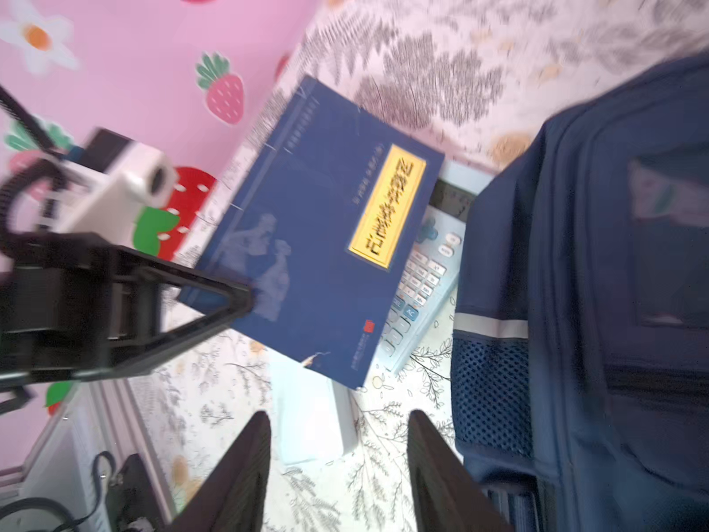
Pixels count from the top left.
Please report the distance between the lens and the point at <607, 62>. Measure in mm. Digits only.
226
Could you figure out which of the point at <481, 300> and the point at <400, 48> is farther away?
point at <400, 48>
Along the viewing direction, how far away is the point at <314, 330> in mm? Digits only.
194
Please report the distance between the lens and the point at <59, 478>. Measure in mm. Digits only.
429
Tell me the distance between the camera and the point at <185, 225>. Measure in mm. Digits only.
480
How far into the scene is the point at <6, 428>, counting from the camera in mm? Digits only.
444
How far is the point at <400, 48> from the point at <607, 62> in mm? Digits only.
183
